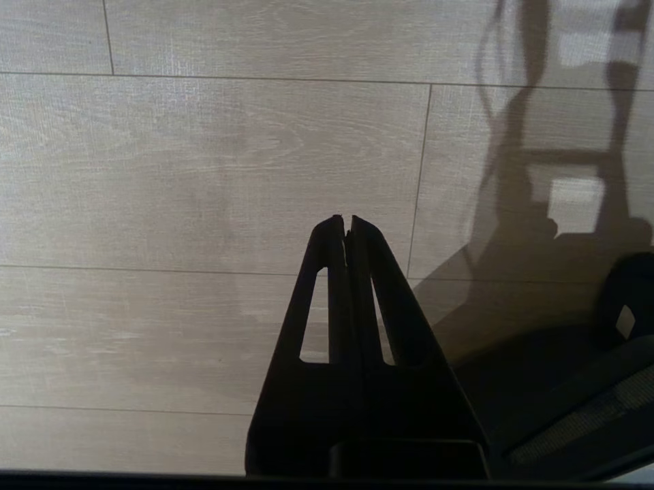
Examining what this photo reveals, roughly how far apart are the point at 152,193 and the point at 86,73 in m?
0.122

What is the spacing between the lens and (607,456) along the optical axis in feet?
0.885

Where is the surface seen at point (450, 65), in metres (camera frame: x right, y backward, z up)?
(0.109, -0.398, 0.159)

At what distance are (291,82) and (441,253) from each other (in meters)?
0.227

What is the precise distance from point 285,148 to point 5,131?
27.0 centimetres

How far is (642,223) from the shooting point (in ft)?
1.507

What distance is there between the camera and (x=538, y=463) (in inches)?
11.83

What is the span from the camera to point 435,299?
49.0cm

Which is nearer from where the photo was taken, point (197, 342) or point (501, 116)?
point (501, 116)

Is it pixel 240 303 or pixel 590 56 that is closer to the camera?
pixel 590 56

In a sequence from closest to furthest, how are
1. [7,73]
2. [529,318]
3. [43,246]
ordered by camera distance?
[7,73] → [43,246] → [529,318]

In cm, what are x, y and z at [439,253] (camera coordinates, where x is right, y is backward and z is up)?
(11.6, -46.8, -0.9)

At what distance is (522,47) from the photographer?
39.3cm

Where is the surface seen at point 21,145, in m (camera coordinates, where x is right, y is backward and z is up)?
(-0.297, -0.415, 0.096)

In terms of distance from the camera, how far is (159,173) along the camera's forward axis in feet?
1.403

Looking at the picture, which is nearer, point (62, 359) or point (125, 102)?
point (125, 102)

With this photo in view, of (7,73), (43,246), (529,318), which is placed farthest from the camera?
(529,318)

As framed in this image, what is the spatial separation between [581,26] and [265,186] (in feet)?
1.017

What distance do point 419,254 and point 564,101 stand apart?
19.2 centimetres

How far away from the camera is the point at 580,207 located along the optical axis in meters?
0.451

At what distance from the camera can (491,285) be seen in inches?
19.06

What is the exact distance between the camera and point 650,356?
0.298 metres

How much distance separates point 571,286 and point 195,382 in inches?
17.33
